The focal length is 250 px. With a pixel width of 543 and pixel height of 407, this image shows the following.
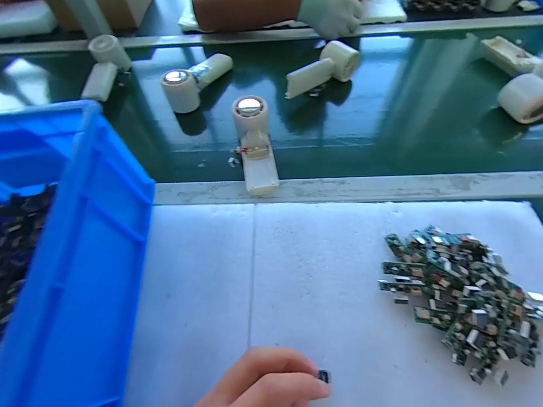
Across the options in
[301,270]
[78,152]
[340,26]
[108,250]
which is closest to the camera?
[78,152]

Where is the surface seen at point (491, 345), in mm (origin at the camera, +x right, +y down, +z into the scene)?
(187, 121, 214)

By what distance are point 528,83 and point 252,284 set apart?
51.4cm

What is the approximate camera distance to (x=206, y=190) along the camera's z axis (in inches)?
14.42

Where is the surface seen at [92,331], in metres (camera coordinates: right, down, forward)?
(-0.141, 0.101, 0.199)

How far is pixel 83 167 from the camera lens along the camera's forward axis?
206mm

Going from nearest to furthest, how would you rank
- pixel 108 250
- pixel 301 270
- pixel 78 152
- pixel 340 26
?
pixel 78 152 → pixel 108 250 → pixel 301 270 → pixel 340 26

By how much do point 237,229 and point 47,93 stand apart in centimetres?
130.3

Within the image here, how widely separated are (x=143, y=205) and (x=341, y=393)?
0.278m

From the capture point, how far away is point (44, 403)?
15.1 centimetres

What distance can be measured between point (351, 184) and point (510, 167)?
0.325 meters

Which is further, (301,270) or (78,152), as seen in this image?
(301,270)

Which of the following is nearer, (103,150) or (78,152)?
(78,152)

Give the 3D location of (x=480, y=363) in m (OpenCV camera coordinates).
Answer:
(0.179, 0.137, 0.216)

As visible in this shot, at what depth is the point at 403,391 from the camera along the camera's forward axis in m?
0.212

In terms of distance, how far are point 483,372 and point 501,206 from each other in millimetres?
193

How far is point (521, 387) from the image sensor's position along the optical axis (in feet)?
0.695

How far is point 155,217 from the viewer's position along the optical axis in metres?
0.311

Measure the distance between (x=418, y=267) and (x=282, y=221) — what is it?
0.474ft

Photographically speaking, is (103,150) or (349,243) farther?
(349,243)

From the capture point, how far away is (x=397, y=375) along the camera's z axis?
0.218m

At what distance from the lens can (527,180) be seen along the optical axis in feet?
1.165

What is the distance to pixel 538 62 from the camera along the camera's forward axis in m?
0.432
